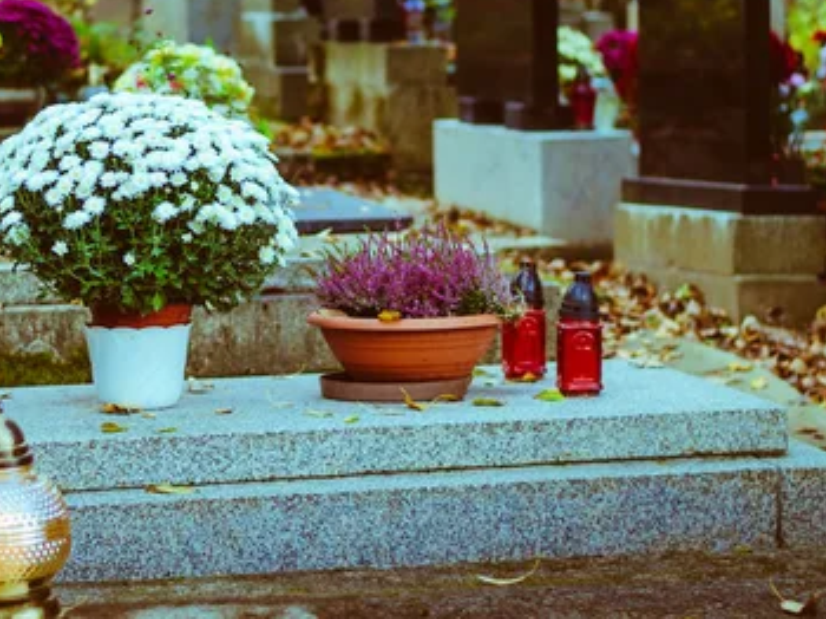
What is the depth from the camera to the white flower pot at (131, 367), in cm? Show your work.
Edges: (88, 354), (188, 354)
Physical size across the view ≈ 33.8 cm
Size in the image = 188 - 88 = 100 px
Focal length ≈ 2410 px
Depth = focal length · physical size / size in the image = 2410 · 33.8 / 100 = 814.6 cm
